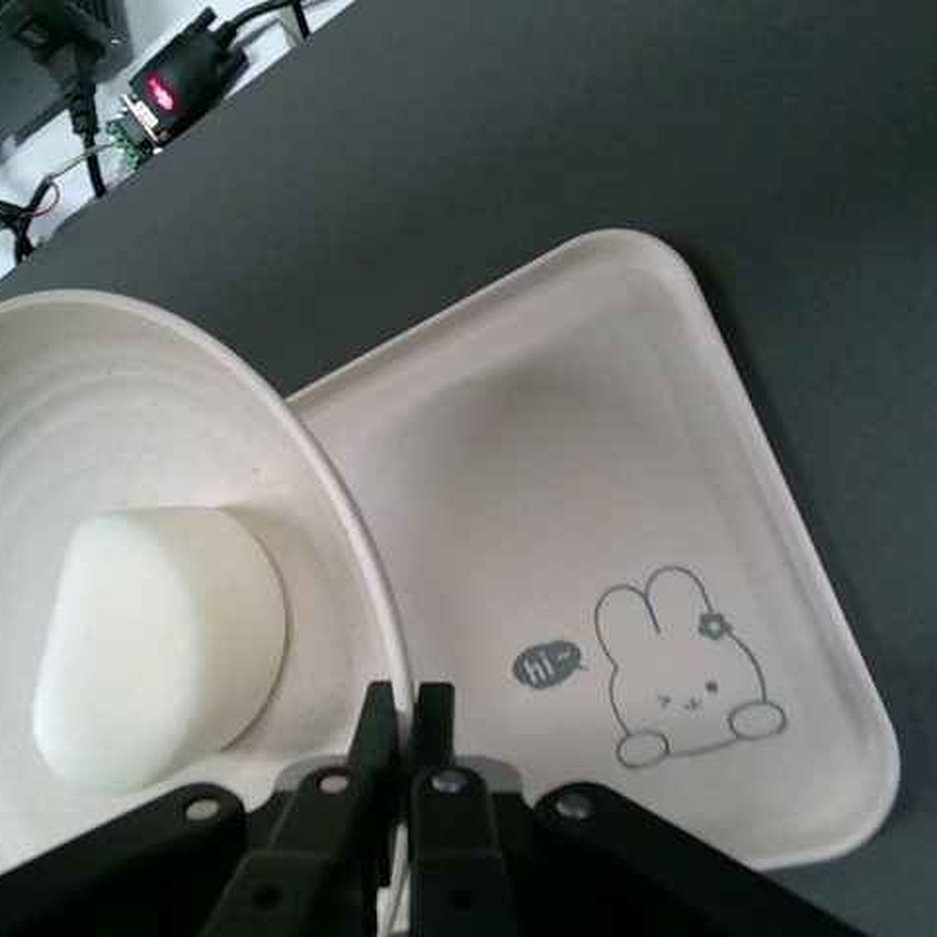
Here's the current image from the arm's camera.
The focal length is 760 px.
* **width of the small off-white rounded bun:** 5.6 centimetres
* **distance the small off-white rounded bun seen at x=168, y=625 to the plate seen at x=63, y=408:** 7.2 centimetres
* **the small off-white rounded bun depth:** 17.1 centimetres
